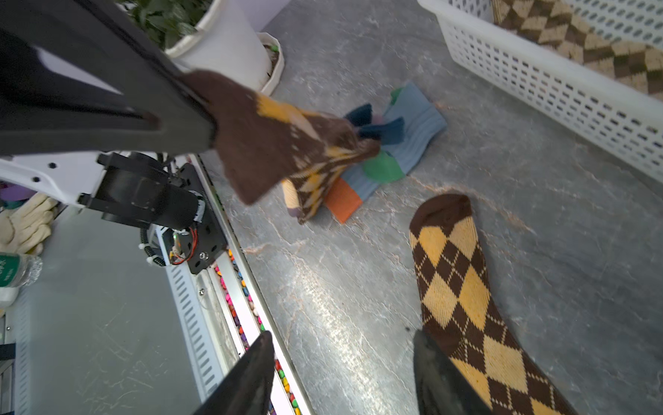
- From the viewpoint of this shot, is the point at [543, 174] under 20in away? Reply YES or NO.
= YES
- The point at [297, 49] to the point at [612, 102], how far in inches? Number only.
= 17
- Along the viewing direction, how far away is the point at [515, 199] in inches? Number only.
= 10
- What's the camera's distance to the point at [612, 102] in inches? Number only.
= 7
- Compared with the point at [310, 337], is the point at [609, 326] closer to the camera? Reply YES or NO.
= YES
- Let me know the depth of the point at [297, 49]. Use inches. Number only.
= 18
